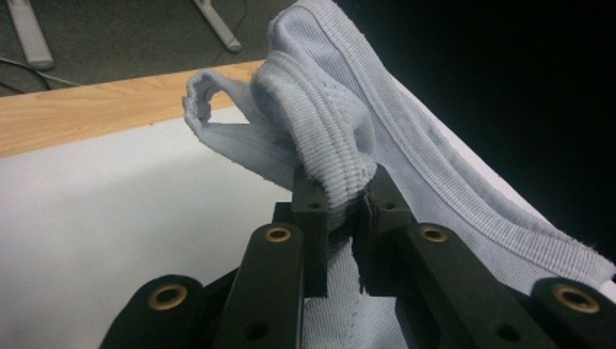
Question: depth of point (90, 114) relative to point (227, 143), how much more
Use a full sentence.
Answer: The difference in camera distance, point (90, 114) minus point (227, 143), is 0.206 m.

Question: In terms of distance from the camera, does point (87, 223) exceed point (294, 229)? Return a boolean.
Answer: true

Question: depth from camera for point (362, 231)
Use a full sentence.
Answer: The z-distance from the camera to point (362, 231) is 0.089 m.

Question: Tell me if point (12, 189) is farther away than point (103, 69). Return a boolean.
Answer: false

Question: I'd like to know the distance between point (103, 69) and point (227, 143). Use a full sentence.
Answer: The straight-line distance between point (103, 69) and point (227, 143) is 1.349 m.

